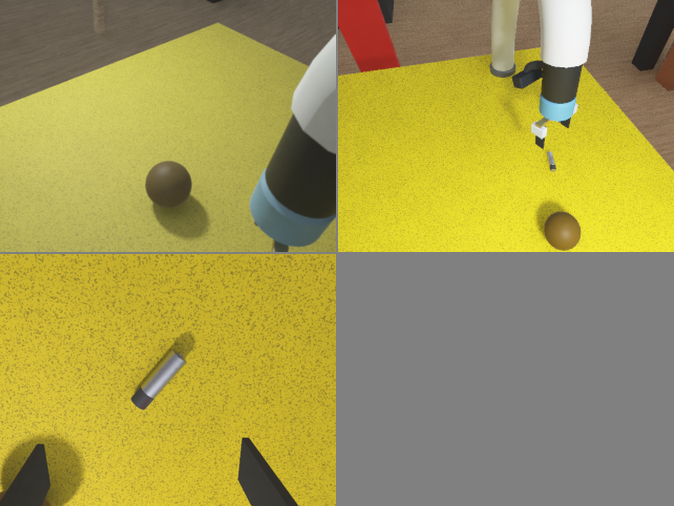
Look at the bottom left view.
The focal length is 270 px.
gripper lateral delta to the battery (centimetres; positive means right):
1.2
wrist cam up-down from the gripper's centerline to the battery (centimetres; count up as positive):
0.4
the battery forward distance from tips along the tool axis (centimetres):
9.2
